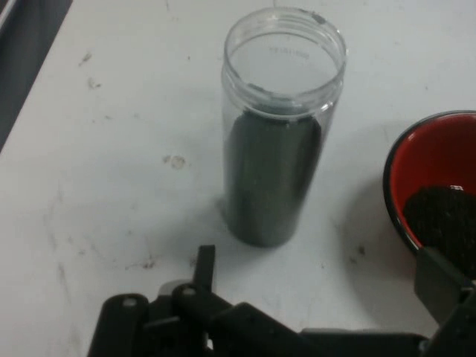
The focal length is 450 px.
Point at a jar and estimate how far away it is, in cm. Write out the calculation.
Location: (276, 148)
Edge pixels: (222, 121), (327, 132)
Size in the image = √((327 - 222)² + (132 - 121)²) = 106 px
Actual size ≈ 5.9 cm
Depth = focal length × actual size / size in the image = 450 × 5.9 / 106 = 25.0 cm
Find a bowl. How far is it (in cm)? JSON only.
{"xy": [439, 186], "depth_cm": 37.6}
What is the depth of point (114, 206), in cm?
37.6
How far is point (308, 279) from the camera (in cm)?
34.6
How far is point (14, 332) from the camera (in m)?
0.323
